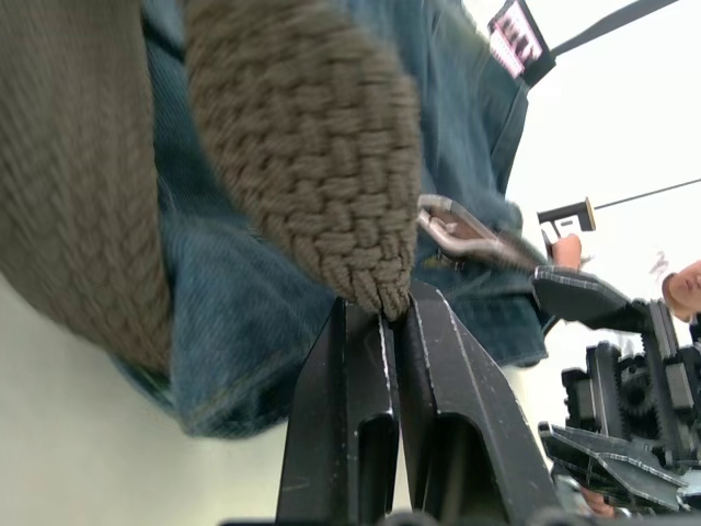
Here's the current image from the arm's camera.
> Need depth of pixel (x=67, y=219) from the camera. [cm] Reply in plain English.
In camera coordinates, pixel (x=67, y=219) has a depth of 7.6 cm.
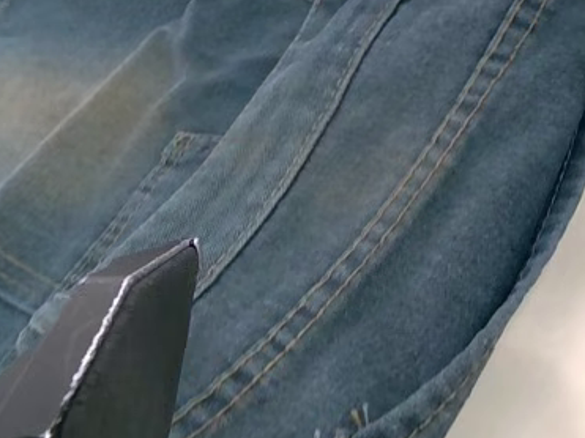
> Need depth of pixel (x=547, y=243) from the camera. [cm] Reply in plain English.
In camera coordinates, pixel (x=547, y=243) has a depth of 16.5 cm.
